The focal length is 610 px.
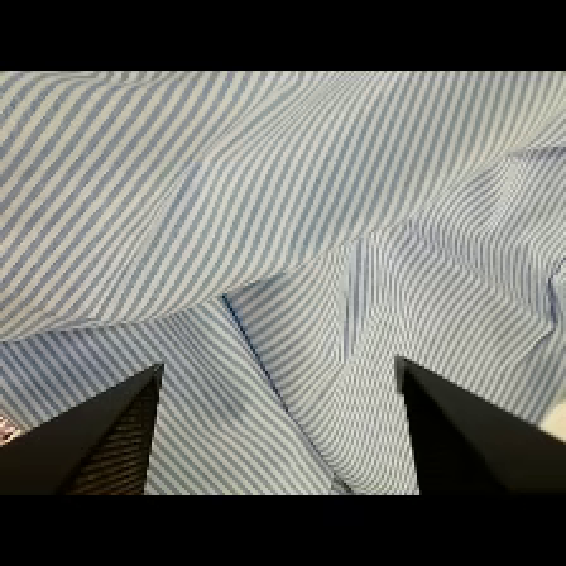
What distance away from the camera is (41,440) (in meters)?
0.107

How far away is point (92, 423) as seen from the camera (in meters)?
0.115

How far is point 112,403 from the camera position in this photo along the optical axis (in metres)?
0.125

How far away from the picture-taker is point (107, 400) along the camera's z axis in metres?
0.126

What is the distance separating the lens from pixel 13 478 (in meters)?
0.095

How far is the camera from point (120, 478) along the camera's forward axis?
0.398ft

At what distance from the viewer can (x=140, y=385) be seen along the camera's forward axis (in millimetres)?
136

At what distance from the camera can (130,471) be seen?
13.0 cm
